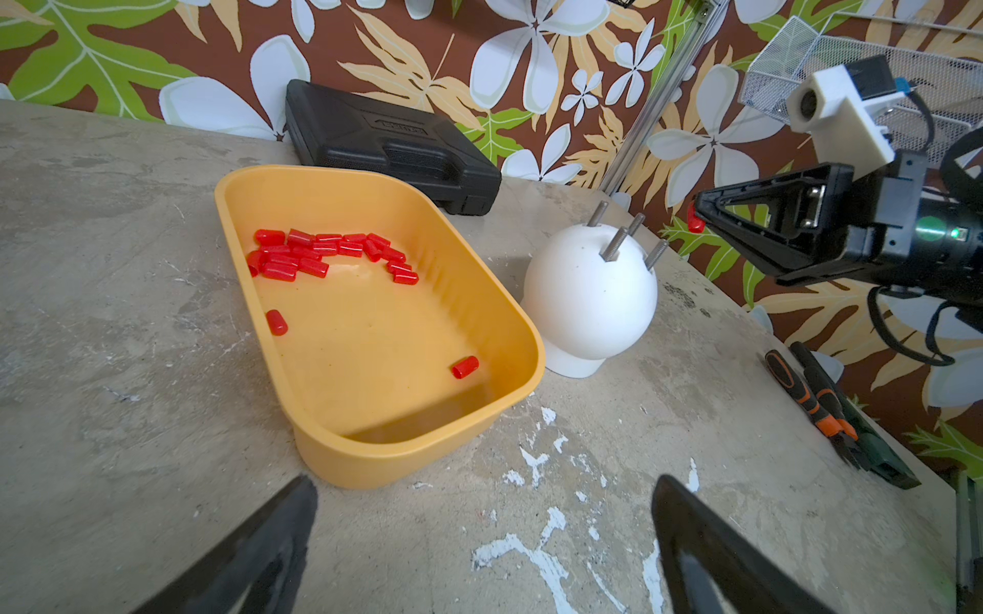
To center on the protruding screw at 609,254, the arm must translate right.
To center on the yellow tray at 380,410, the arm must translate left.
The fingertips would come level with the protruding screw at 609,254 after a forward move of one hundred ninety-seven millimetres.
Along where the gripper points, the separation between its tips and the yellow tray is one hundred twelve millimetres.
